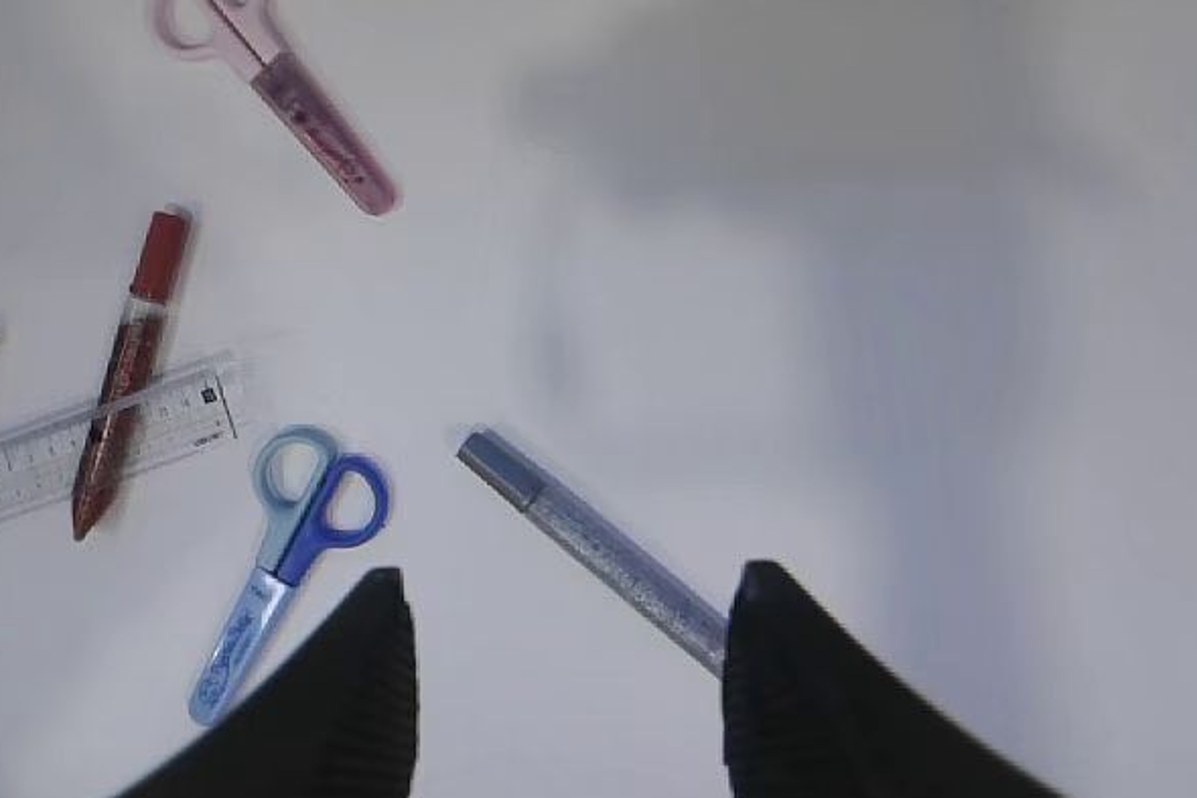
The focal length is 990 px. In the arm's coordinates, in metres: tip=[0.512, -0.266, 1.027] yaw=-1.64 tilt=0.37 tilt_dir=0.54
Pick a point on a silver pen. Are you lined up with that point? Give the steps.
Silver pen: at (585, 535)
Where the gripper would land: (696, 377)
Offset right in the picture: about -0.037 m
Offset up in the picture: about -0.056 m
Picture right, in the arm's axes = (cos(yaw), sin(yaw)) = (cos(-1.64), sin(-1.64)) = (-0.069, -0.998)
Picture up, in the arm's axes = (-sin(yaw), cos(yaw)) = (0.998, -0.069)
Move = offset right * picture right + offset up * picture up = -0.037 * (-0.069, -0.998) + (-0.056) * (0.998, -0.069) = (-0.053, 0.041) m
Goal = tip + move = (0.512, -0.266) + (-0.053, 0.041) = (0.459, -0.225) m
Distance to move = sqrt((-0.053)^2 + 0.041^2) = 0.067 m
Lined up (within 0.02 m)? 0.067 >= 0.02, so no
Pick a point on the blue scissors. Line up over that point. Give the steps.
Blue scissors: at (301, 533)
Where the gripper would land: (696, 377)
Offset right in the picture: about -0.147 m
Offset up in the picture: about -0.062 m
Picture right, in the arm's axes = (cos(yaw), sin(yaw)) = (cos(-1.64), sin(-1.64)) = (-0.069, -0.998)
Picture up, in the arm's axes = (-sin(yaw), cos(yaw)) = (0.998, -0.069)
Move = offset right * picture right + offset up * picture up = -0.147 * (-0.069, -0.998) + (-0.062) * (0.998, -0.069) = (-0.052, 0.151) m
Goal = tip + move = (0.512, -0.266) + (-0.052, 0.151) = (0.460, -0.115) m
Distance to move = sqrt((-0.052)^2 + 0.151^2) = 0.160 m
Lined up before the move (within 0.02 m)? 0.160 >= 0.02, so no
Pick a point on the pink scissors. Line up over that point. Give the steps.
Pink scissors: at (242, 37)
Where the gripper would land: (696, 377)
Offset right in the picture: about -0.172 m
Offset up in the picture: about 0.122 m
Picture right, in the arm's axes = (cos(yaw), sin(yaw)) = (cos(-1.64), sin(-1.64)) = (-0.069, -0.998)
Picture up, in the arm's axes = (-sin(yaw), cos(yaw)) = (0.998, -0.069)
Move = offset right * picture right + offset up * picture up = -0.172 * (-0.069, -0.998) + 0.122 * (0.998, -0.069) = (0.134, 0.163) m
Goal = tip + move = (0.512, -0.266) + (0.134, 0.163) = (0.646, -0.103) m
Distance to move = sqrt(0.134^2 + 0.163^2) = 0.211 m
Lined up before the move (within 0.02 m)? 0.211 >= 0.02, so no
